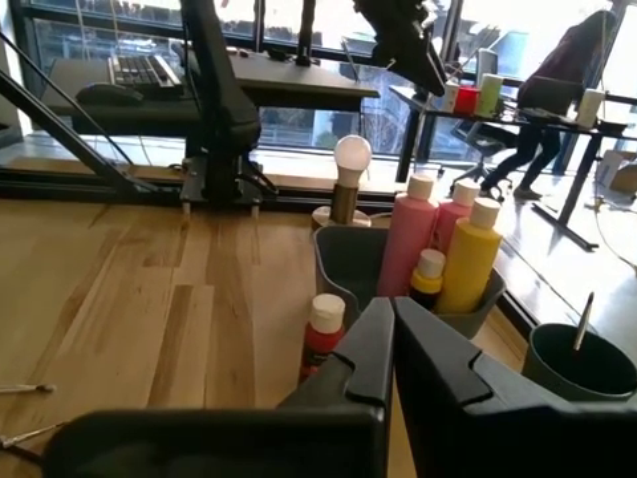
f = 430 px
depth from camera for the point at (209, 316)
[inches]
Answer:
~18.9 inches
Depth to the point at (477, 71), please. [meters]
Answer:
~2.813 meters
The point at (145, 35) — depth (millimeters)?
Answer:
~3020 millimeters
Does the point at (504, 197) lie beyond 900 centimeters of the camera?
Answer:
no
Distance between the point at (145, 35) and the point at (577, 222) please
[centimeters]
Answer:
~345.8 centimeters
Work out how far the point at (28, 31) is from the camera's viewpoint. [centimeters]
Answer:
~300.5 centimeters
